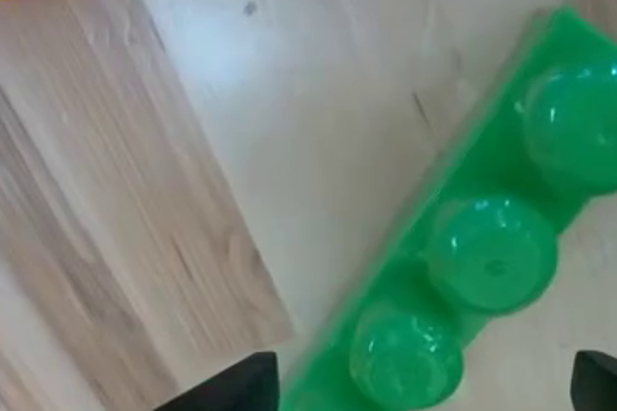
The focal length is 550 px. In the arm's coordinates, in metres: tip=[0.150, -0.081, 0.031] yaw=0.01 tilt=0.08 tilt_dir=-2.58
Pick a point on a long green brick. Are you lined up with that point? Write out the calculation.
Long green brick: pixel (474, 268)
Spot straight below the gripper: (434, 344)
Gap right in the image ≈ 0.008 m
Gap up in the image ≈ 0.019 m
Image right, in the arm's axes = (cos(yaw), sin(yaw)) = (cos(0.01), sin(0.01)) = (1.000, 0.010)
Image up, in the arm's axes = (-sin(yaw), cos(yaw)) = (-0.010, 1.000)
Move = gap right * image right + gap up * image up = 0.008 * (1.000, 0.010) + 0.019 * (-0.010, 1.000) = (0.008, 0.019) m
Target = tip + move = (0.150, -0.081) + (0.008, 0.019) = (0.158, -0.062) m
Distance to move = sqrt(0.008^2 + 0.019^2) = 0.021 m
Lined up (within 0.02 m)? 0.021 >= 0.02, so no
